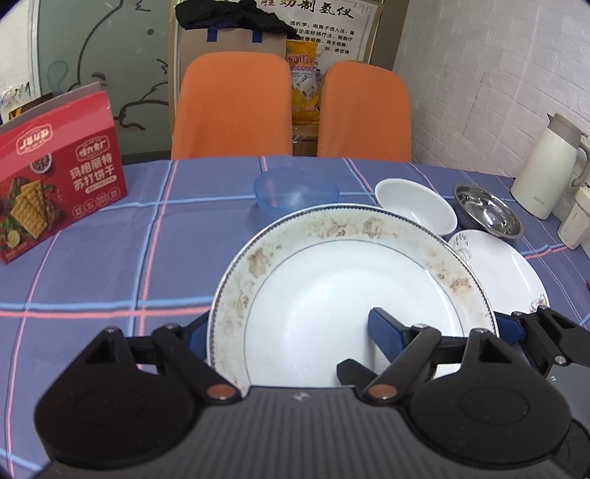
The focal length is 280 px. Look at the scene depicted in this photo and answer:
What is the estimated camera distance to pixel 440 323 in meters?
0.15

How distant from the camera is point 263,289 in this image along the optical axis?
0.15 m

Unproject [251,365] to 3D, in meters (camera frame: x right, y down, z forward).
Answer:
(-0.027, 0.062, 0.129)

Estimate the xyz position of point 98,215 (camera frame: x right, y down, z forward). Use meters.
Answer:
(-0.280, -0.040, 0.294)

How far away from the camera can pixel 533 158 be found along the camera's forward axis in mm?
462

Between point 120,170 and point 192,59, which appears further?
point 192,59

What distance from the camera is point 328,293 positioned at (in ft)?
0.53

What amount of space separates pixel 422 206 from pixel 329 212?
9.85 inches

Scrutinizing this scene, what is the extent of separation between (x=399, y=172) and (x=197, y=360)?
19.75 inches

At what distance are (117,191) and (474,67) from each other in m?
1.10

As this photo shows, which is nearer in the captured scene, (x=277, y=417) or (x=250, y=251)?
(x=277, y=417)

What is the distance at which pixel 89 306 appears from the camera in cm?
20.5

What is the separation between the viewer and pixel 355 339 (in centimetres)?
15.1

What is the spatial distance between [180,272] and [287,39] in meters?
1.11

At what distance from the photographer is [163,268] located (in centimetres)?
25.8

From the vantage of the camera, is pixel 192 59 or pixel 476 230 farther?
pixel 192 59

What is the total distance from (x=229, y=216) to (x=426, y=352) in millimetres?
294

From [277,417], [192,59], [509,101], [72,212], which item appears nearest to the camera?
[277,417]

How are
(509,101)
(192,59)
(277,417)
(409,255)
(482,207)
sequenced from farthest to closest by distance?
(192,59)
(509,101)
(482,207)
(409,255)
(277,417)

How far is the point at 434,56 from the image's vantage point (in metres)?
0.86

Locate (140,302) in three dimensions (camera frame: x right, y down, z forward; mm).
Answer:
(-157, 55, 224)

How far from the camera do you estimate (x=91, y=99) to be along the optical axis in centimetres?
23.5

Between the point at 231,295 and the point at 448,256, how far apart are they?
0.14 meters
